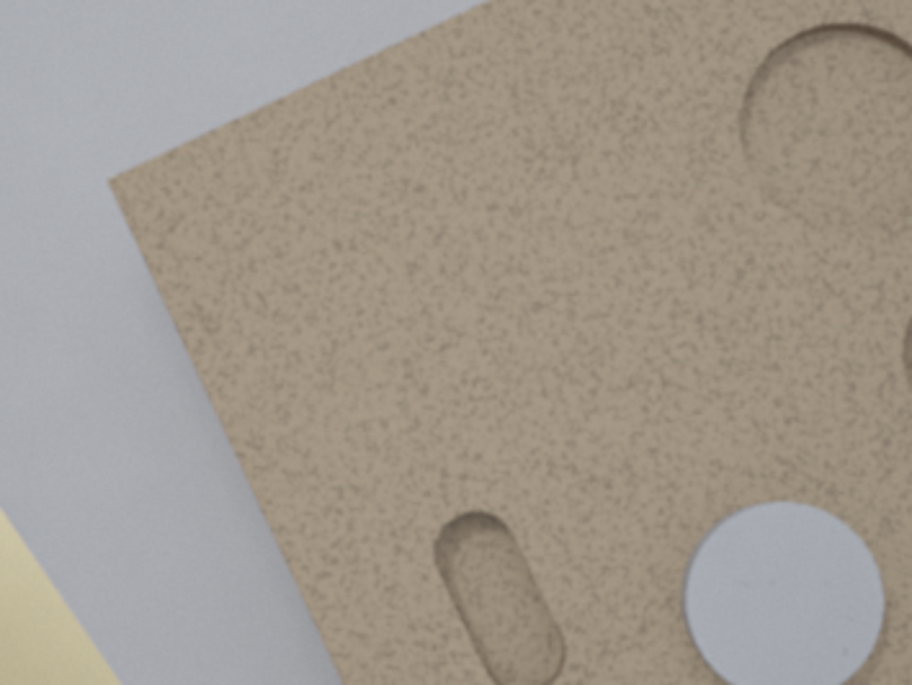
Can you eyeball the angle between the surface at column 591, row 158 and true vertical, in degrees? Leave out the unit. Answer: 90
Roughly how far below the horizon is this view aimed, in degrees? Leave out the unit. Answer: 82
